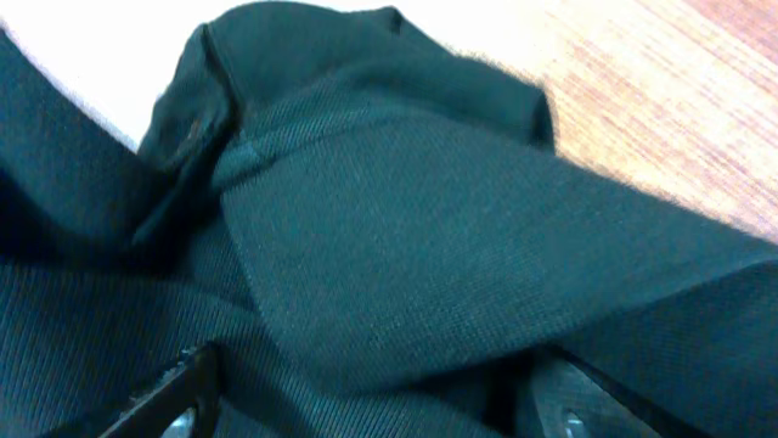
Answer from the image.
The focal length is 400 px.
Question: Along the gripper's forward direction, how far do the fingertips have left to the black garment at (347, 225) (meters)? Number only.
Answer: 0.008

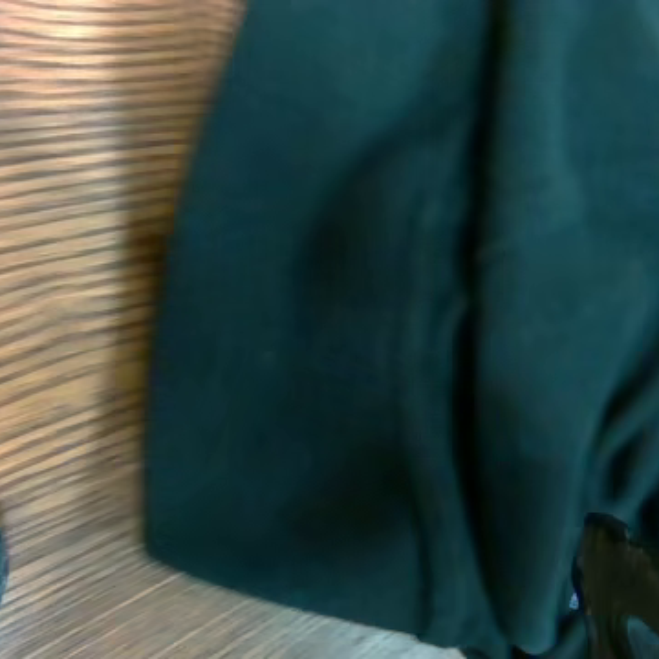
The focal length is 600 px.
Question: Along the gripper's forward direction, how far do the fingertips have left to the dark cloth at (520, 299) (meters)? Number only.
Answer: 0.052

